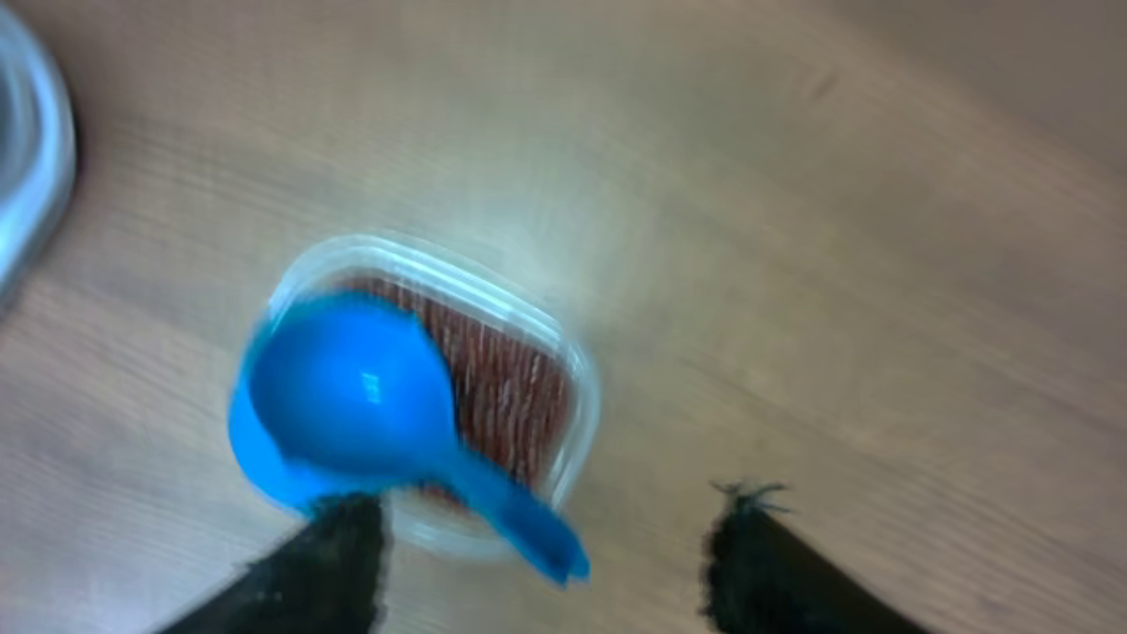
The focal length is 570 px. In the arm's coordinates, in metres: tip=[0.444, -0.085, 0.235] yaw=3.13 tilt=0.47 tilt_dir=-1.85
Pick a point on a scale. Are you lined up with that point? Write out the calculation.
Scale: pixel (37, 122)
Where the gripper would land: (508, 394)
Gap right in the image ≈ -0.237 m
Gap up in the image ≈ 0.135 m
Image right, in the arm's axes = (cos(yaw), sin(yaw)) = (cos(3.13), sin(3.13)) = (-1.000, 0.012)
Image up, in the arm's axes = (-sin(yaw), cos(yaw)) = (-0.012, -1.000)
Move = gap right · image right + gap up · image up = -0.237 · (-1.000, 0.012) + 0.135 · (-0.012, -1.000) = (0.235, -0.138) m
New position = tip + move = (0.444, -0.085) + (0.235, -0.138) = (0.679, -0.223) m
Distance to move = √(0.235² + (-0.138)²) = 0.273 m
Lined up (within 0.02 m)? 0.273 ≥ 0.02, so no
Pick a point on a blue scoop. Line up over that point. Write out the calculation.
Blue scoop: pixel (342, 407)
Where the gripper would land: (508, 394)
Gap right in the image ≈ -0.079 m
Gap up in the image ≈ -0.005 m
Image right, in the arm's axes = (cos(yaw), sin(yaw)) = (cos(3.13), sin(3.13)) = (-1.000, 0.012)
Image up, in the arm's axes = (-sin(yaw), cos(yaw)) = (-0.012, -1.000)
Move = gap right · image right + gap up · image up = -0.079 · (-1.000, 0.012) + (-0.005) · (-0.012, -1.000) = (0.079, 0.004) m
New position = tip + move = (0.444, -0.085) + (0.079, 0.004) = (0.523, -0.081) m
Distance to move = √(0.079² + 0.004²) = 0.079 m
Already lined up (within 0.02 m)? 0.079 ≥ 0.02, so no
